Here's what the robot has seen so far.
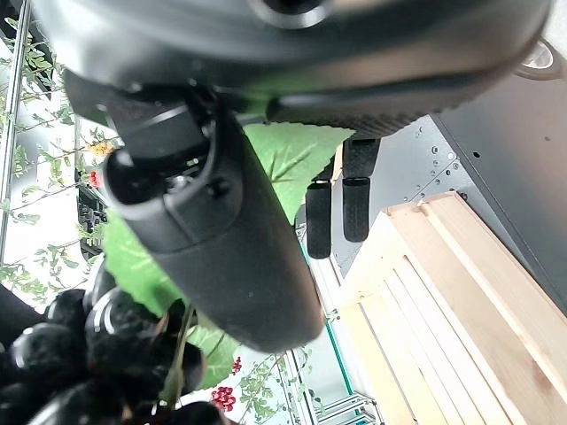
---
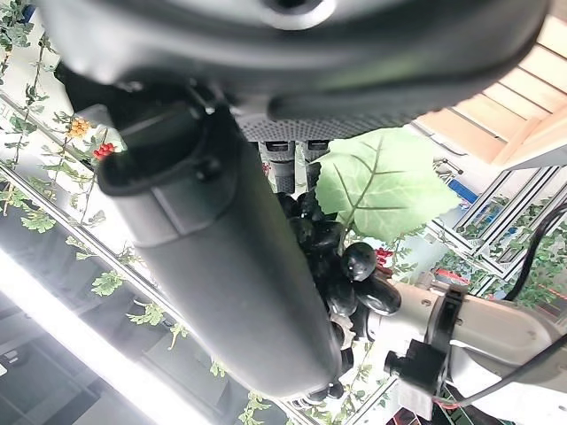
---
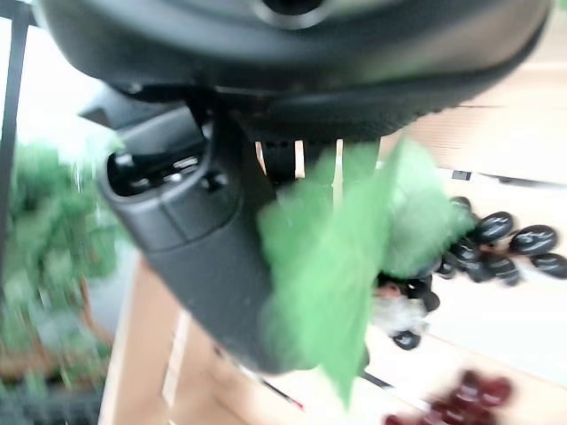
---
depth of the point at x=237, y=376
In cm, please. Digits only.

31.2

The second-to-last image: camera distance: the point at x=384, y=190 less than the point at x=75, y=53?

no

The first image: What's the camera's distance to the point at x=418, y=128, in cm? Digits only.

47.2

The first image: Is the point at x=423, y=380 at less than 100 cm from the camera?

yes

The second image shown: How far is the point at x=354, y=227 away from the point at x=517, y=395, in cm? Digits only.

16.3

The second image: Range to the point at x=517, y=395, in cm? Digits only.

17.9

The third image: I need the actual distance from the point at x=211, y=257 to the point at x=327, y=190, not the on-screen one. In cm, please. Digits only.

4.4

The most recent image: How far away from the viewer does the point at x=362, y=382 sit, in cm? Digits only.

23.6

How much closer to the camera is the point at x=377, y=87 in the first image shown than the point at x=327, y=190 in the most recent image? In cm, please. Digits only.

3.9

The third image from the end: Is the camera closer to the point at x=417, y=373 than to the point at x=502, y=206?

no

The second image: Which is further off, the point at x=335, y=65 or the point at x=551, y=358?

point at x=551, y=358

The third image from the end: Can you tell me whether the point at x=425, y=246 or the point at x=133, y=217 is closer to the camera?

point at x=133, y=217

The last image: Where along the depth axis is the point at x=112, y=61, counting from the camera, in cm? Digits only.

4.6

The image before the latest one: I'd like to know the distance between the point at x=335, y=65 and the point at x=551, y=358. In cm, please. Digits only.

23.9

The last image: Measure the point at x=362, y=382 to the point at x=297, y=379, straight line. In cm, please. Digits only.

6.6

